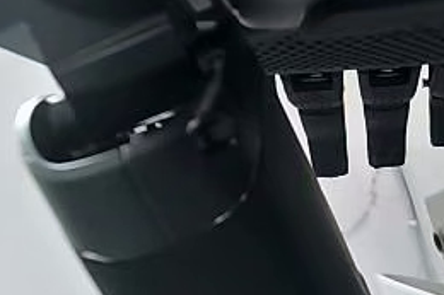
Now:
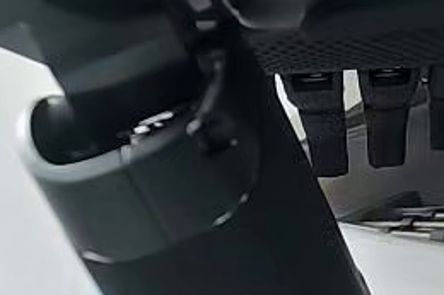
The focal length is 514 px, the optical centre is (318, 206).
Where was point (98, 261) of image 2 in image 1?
on the gripper
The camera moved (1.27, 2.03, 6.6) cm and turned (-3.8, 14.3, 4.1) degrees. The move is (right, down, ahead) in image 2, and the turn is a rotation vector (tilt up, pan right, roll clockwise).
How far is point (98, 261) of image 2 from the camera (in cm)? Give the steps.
In image 1: it moves with the camera, so can't triangulate
Depth by eye ≈ 5.7 cm
